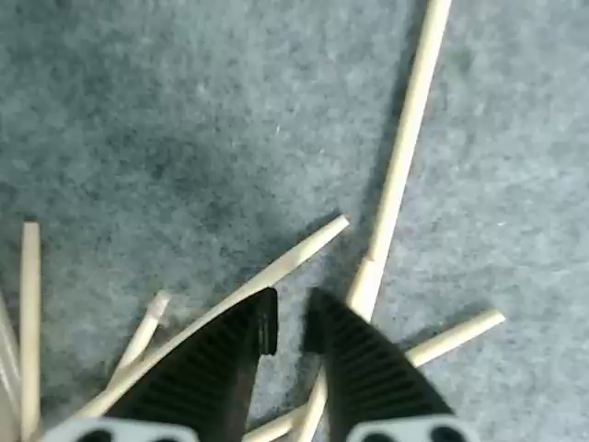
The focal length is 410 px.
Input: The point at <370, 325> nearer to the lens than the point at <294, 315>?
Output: yes
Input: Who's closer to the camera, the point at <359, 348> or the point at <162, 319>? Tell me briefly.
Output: The point at <359, 348> is closer.
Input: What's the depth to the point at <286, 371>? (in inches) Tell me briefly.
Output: Its depth is about 5.8 in.
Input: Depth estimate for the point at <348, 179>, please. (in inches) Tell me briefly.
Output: The point at <348, 179> sits about 5.2 in away.
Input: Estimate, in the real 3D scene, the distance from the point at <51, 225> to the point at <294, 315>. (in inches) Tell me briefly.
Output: Straight line: 3.4 in.
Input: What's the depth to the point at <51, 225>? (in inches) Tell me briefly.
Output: 5.5 in from the camera.
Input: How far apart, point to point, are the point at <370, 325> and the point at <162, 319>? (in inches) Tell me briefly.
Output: It comes to 3.0 in.
